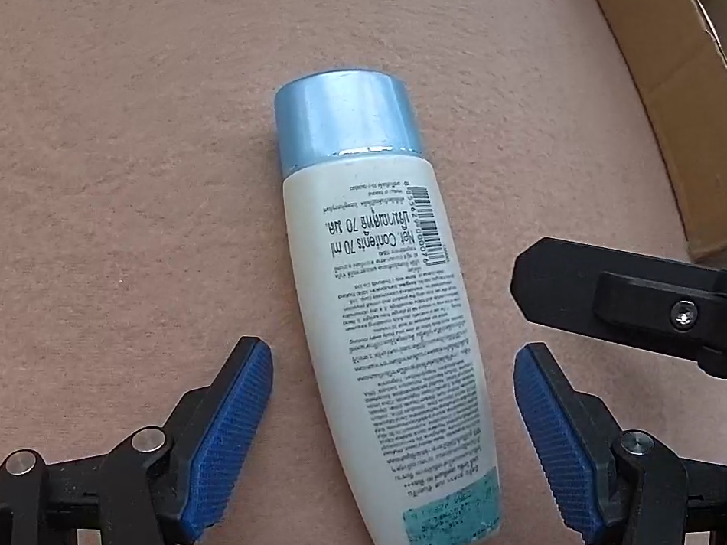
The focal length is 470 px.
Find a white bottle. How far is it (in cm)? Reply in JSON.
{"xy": [372, 246], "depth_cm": 11.6}
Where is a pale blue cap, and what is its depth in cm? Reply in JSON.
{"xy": [342, 112], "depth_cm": 12.7}
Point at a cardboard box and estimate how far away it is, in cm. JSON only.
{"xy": [682, 60], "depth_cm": 21.3}
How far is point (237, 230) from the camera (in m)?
0.132
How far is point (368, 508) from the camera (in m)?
0.105
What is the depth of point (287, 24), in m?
0.165
